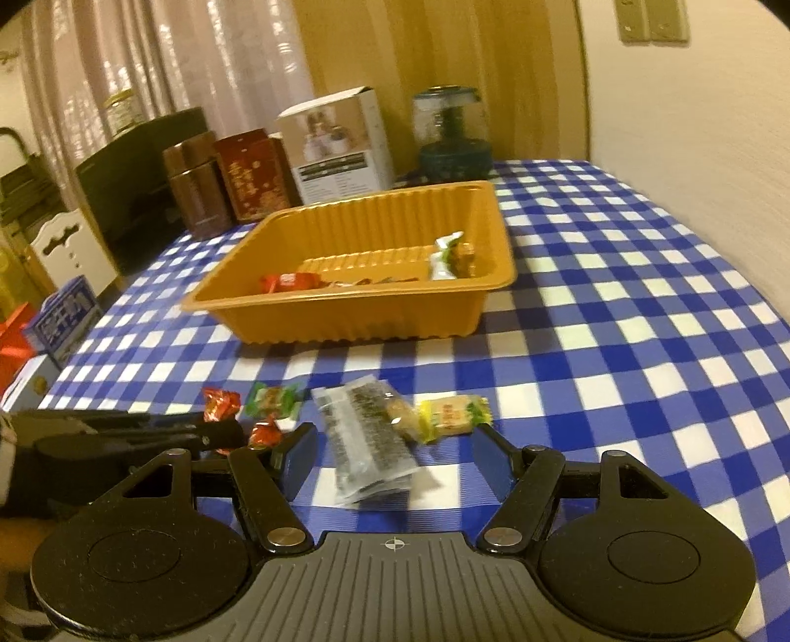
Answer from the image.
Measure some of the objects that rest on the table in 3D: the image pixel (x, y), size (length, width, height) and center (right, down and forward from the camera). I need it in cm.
1. clear plastic packet: [405, 420], [4.9, 1.8, 1.8], [0.2, 5.8, 21.9] cm

